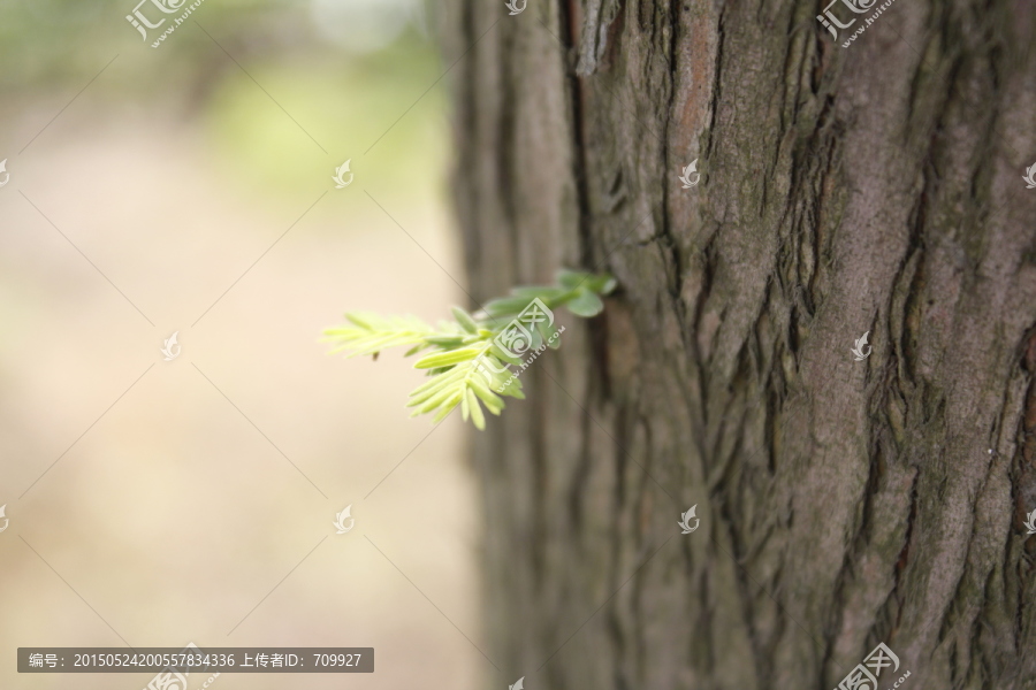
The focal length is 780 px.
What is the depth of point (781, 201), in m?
0.147
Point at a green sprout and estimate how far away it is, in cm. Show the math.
Location: (475, 344)
Edges: (330, 353), (602, 309)
Apparent size = √((602 - 330)² + (353 - 309)²) = 276 px
Actual size ≈ 5.5 cm
Depth = focal length × actual size / apparent size = 780 × 5.5 / 276 = 15.5 cm
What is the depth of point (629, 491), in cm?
20.0
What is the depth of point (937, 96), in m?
0.133
